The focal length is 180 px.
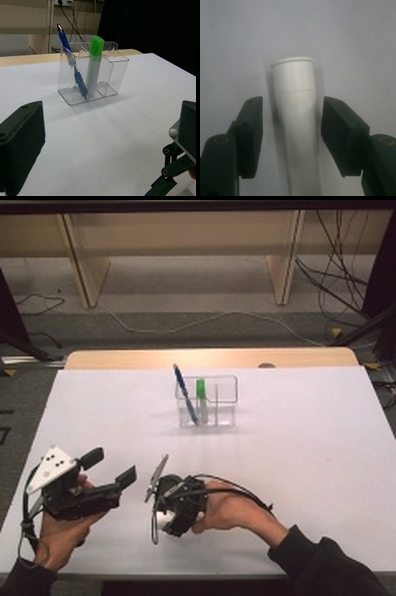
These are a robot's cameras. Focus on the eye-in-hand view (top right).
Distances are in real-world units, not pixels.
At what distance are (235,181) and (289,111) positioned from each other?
0.055 meters

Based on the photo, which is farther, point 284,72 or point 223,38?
point 223,38

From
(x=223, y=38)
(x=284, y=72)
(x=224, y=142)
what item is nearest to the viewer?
(x=224, y=142)

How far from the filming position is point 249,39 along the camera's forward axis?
12.0 centimetres

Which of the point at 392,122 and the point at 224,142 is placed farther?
the point at 392,122

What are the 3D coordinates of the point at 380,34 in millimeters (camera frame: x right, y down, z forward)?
(56, -43, 129)

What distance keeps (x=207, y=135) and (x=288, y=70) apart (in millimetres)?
70

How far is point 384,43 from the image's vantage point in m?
0.129

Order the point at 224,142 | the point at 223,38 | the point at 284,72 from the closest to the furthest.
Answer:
the point at 224,142
the point at 284,72
the point at 223,38

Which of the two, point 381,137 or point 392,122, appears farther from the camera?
point 392,122

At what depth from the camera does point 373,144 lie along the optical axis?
0.068m

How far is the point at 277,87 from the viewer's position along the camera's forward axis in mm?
102

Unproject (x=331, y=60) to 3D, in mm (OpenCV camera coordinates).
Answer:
(22, -25, 124)

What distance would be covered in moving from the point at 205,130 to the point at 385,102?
0.400 ft

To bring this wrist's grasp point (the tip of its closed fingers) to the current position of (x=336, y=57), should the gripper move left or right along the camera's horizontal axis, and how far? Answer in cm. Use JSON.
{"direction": "right", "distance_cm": 3.1}

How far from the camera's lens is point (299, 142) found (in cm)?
9.7

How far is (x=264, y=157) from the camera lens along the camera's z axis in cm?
11.6

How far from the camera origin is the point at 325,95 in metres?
0.122

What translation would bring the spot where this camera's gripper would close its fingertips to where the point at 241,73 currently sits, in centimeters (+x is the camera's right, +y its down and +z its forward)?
(-3.4, -2.4, 0.6)

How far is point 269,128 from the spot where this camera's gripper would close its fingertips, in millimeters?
21

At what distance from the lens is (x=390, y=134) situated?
124mm

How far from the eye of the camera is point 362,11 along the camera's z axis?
0.129 metres

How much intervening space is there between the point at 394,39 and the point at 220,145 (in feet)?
0.421

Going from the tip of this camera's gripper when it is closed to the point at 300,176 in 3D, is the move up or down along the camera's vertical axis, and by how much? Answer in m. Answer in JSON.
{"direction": "down", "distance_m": 0.036}

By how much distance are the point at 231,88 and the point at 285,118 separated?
46mm

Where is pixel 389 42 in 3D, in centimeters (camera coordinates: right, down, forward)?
(6.1, -3.8, 12.9)

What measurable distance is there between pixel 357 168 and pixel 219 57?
106mm
